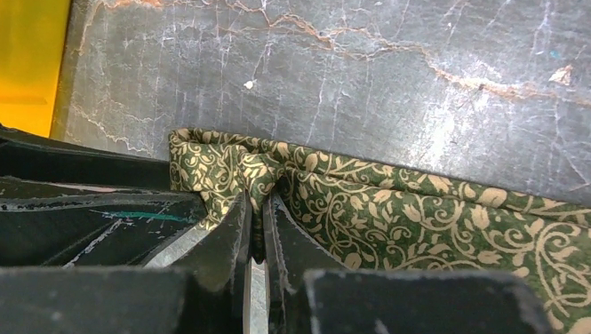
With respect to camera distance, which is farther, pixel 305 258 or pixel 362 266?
pixel 362 266

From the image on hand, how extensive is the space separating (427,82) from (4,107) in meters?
0.29

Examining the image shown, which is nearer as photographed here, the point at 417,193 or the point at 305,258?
the point at 305,258

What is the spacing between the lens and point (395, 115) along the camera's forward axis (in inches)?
4.89

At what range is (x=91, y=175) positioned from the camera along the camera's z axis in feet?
0.54

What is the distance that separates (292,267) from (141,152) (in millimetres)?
169

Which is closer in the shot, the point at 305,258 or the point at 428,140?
the point at 305,258

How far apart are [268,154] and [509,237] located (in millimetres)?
87

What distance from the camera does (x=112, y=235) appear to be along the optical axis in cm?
14.3

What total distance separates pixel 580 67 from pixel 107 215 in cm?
15.0

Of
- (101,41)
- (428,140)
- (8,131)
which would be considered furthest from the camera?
(101,41)

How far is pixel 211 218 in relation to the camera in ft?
0.54

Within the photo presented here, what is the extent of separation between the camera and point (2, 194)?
0.11 m

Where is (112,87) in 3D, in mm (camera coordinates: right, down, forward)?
(-117, -51, 234)

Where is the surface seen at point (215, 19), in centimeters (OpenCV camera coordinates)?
(-3.7, -6.7, 17.1)

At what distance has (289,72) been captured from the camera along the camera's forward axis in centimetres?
14.8

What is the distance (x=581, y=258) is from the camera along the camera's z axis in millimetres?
92

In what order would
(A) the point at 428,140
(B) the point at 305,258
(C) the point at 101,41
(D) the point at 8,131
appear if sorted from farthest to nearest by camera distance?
(C) the point at 101,41 → (D) the point at 8,131 → (A) the point at 428,140 → (B) the point at 305,258

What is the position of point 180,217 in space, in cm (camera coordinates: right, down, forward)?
(-4.8, 2.1, 15.8)

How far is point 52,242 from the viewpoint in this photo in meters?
0.13

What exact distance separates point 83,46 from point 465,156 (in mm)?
258

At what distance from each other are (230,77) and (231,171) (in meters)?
0.04

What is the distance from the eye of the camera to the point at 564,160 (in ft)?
0.33
